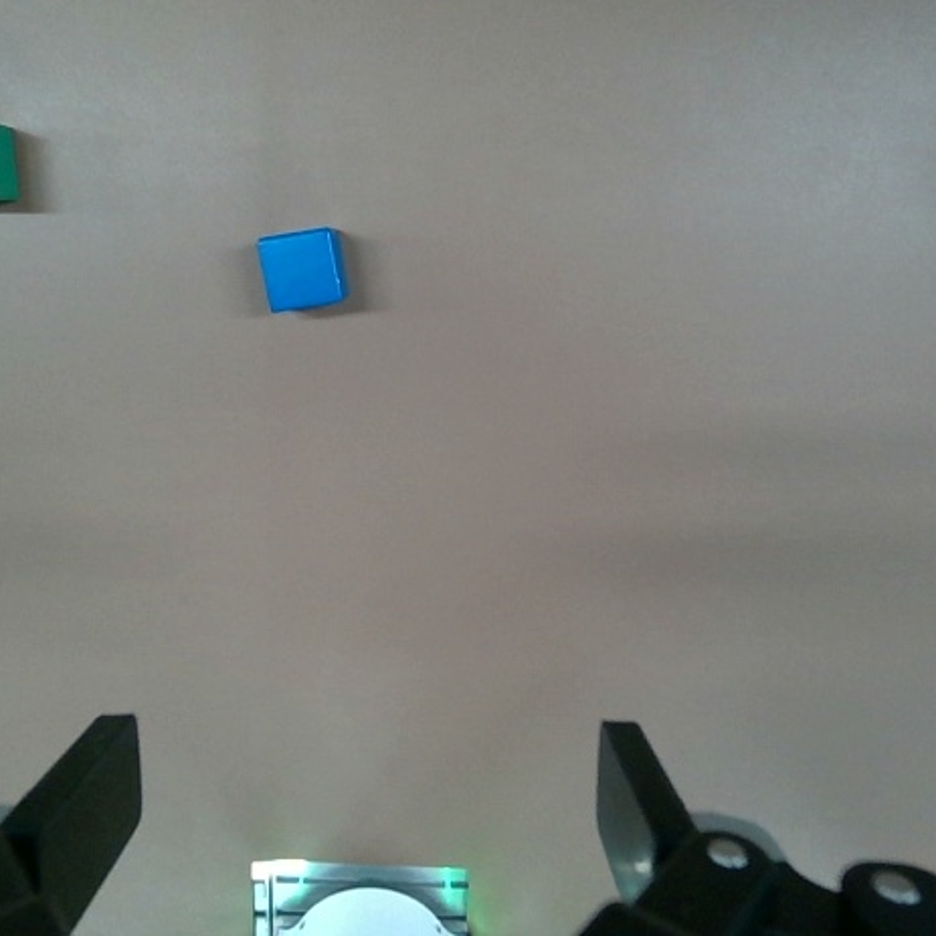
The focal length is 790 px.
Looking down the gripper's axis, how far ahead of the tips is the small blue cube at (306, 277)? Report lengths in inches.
14.9 in.

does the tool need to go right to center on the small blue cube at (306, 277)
no

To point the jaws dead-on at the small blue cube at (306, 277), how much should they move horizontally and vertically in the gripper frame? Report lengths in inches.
Left: 2.7 in and up: 5.3 in.

